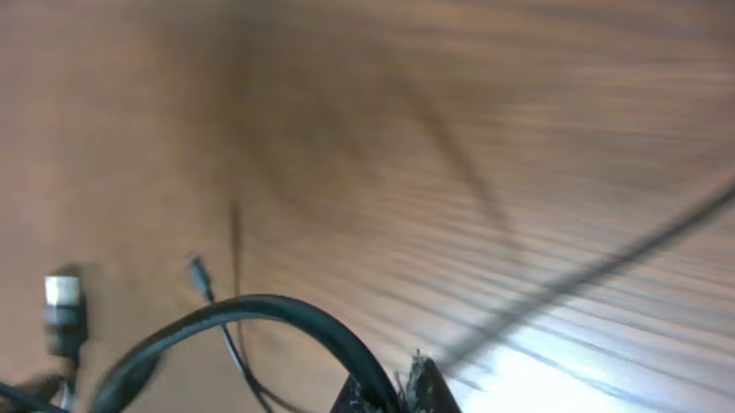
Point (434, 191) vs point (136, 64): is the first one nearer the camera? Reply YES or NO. YES
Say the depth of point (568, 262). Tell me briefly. 21.6cm from the camera.
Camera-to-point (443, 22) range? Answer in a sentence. The camera is 24.3cm from point (443, 22).
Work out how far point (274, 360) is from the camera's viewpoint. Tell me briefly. Estimated at 32.7cm.
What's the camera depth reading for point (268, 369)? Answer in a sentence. It's 33.2cm away.
